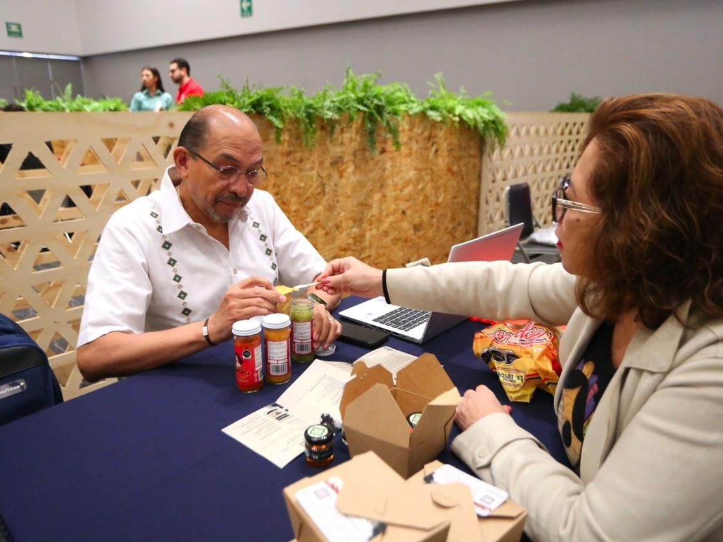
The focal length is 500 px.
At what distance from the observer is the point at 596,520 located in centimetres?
78

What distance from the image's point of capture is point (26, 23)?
39.6 feet

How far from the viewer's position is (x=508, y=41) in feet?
22.4

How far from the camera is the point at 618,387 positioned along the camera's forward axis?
911mm

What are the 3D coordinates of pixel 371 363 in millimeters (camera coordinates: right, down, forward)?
(32, 273, 1476)

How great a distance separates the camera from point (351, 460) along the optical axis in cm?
77

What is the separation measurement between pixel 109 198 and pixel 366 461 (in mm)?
2346

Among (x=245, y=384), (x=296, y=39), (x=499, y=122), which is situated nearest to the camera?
(x=245, y=384)

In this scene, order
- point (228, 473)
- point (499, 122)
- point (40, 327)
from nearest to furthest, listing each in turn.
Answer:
point (228, 473) < point (40, 327) < point (499, 122)

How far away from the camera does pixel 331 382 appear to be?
1.35 metres

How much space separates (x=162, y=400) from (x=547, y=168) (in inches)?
210

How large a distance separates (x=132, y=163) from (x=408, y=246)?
2.36 meters

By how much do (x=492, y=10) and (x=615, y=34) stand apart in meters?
1.69

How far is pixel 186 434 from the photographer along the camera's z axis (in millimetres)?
1152

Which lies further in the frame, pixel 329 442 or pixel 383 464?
pixel 329 442

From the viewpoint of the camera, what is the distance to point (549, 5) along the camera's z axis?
20.9 ft

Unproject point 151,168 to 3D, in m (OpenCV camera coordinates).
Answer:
(-1.13, -0.55, 2.73)

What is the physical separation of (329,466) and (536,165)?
5.13 m

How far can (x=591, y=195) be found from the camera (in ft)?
3.07

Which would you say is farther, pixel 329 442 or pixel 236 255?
pixel 236 255

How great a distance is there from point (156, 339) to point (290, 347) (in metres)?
0.40

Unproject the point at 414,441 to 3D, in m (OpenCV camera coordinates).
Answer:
(0.10, 0.32, 0.93)

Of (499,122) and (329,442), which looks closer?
(329,442)
